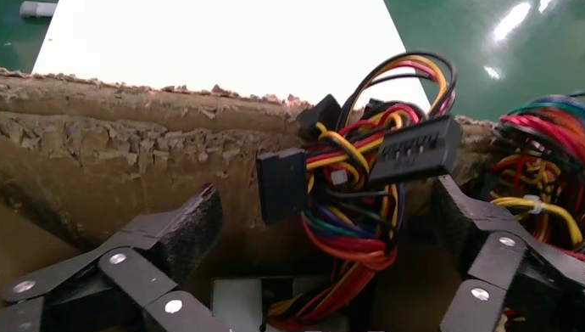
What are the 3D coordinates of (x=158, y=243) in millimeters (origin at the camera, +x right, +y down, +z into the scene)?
(-38, 22, 106)

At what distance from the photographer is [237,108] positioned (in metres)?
0.145

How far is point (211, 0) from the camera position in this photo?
2.076ft

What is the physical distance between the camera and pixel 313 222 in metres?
0.143

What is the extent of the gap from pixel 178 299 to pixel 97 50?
1.776 ft

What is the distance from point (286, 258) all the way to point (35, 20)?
159.5cm

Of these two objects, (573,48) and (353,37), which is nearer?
(353,37)

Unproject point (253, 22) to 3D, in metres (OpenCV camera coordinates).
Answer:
(-0.064, -0.238, 0.613)

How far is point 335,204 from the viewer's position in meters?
0.141

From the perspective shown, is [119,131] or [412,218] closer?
[119,131]

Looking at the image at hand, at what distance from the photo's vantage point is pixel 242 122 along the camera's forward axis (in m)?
0.147

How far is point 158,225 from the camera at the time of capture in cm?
11.4

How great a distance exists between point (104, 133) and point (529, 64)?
232.1 cm

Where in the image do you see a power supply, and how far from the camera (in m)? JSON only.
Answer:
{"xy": [246, 306], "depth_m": 0.221}

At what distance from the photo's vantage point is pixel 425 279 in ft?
0.594

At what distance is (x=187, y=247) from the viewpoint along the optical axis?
0.120 meters

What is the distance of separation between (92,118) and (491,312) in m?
0.141

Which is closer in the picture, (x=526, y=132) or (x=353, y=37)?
(x=526, y=132)
